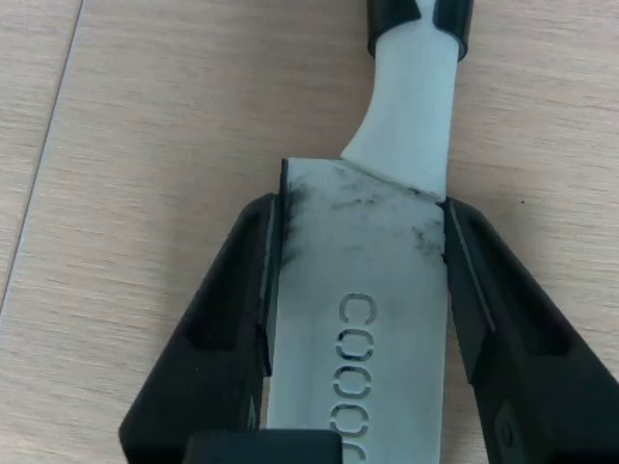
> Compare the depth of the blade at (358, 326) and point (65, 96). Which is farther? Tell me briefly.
Probably point (65, 96).
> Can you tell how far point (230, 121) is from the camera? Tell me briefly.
Estimated at 16.2 centimetres.
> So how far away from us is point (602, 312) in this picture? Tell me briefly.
That's 14.9 centimetres.
